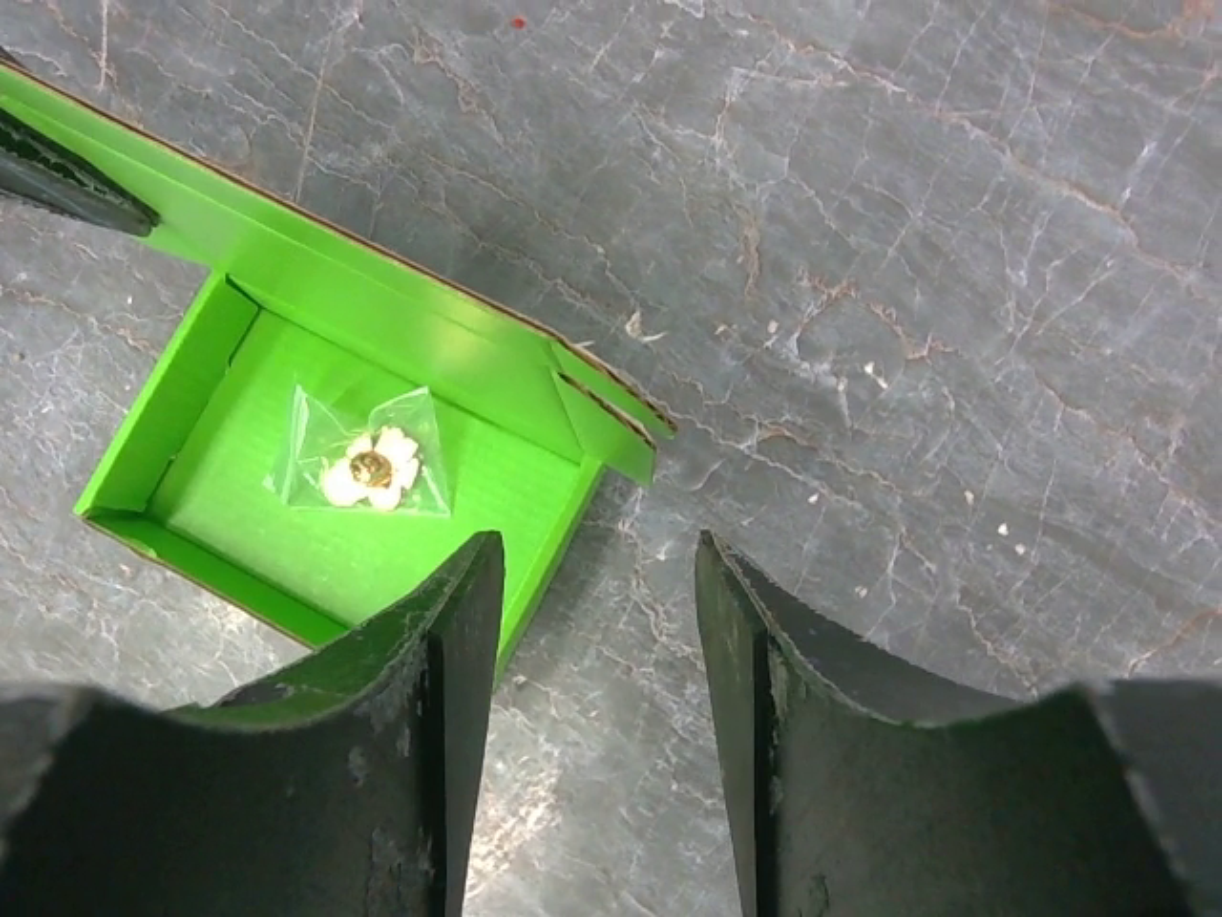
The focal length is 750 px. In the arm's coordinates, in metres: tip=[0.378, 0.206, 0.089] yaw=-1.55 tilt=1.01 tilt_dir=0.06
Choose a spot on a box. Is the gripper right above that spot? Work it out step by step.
Box: at (256, 335)
Where the gripper would land: (613, 552)
Gap right in the image ≈ -0.114 m
Gap up in the image ≈ 0.069 m
Image right, in the arm's axes = (cos(yaw), sin(yaw)) = (cos(-1.55), sin(-1.55)) = (0.021, -1.000)
Image up, in the arm's axes = (-sin(yaw), cos(yaw)) = (1.000, 0.021)
Move = gap right × image right + gap up × image up = -0.114 × (0.021, -1.000) + 0.069 × (1.000, 0.021) = (0.067, 0.115) m
New position = tip + move = (0.378, 0.206) + (0.067, 0.115) = (0.445, 0.321) m
Distance to move = √(0.067² + 0.115²) = 0.133 m
Lined up (within 0.02 m)? 0.133 ≥ 0.02, so no
